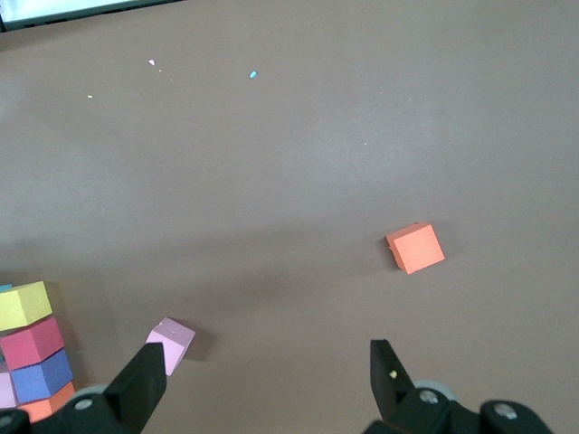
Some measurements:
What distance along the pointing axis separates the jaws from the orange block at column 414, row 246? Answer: around 37 centimeters
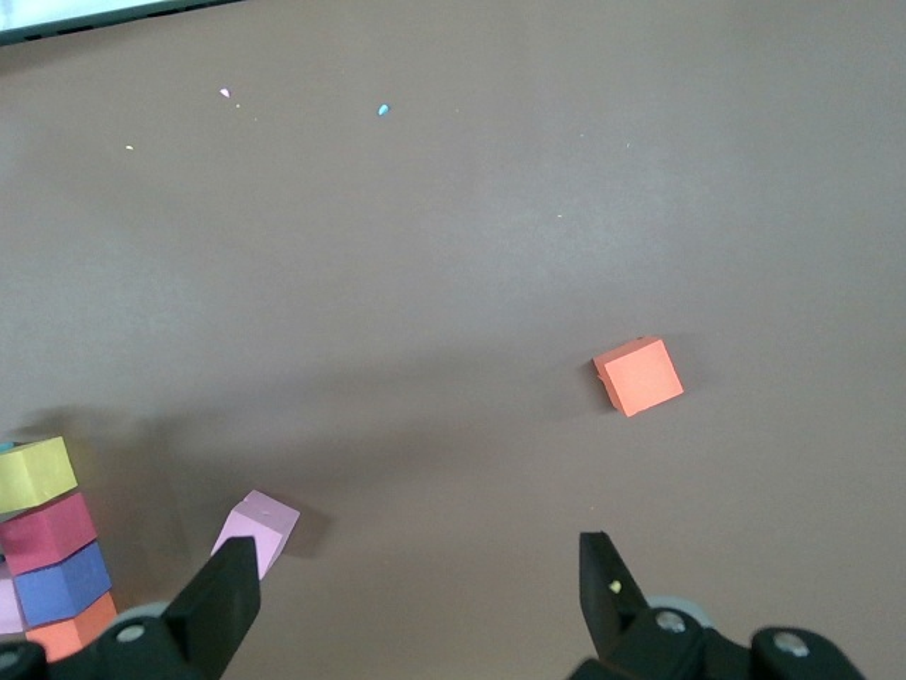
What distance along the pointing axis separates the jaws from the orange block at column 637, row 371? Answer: around 38 centimeters
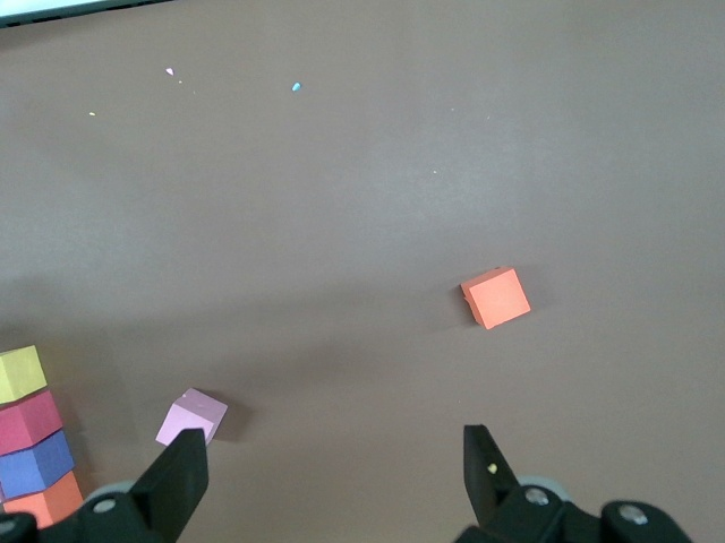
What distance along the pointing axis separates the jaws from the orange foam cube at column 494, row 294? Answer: around 39 centimeters
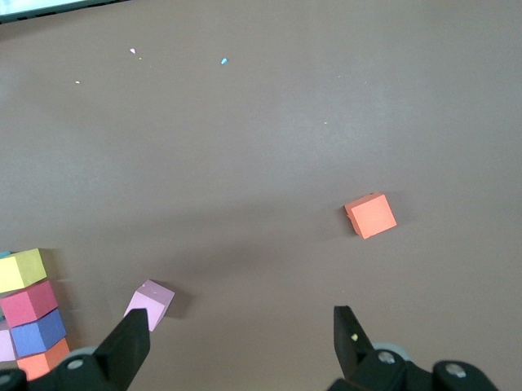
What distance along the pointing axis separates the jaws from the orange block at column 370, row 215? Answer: around 38 centimeters
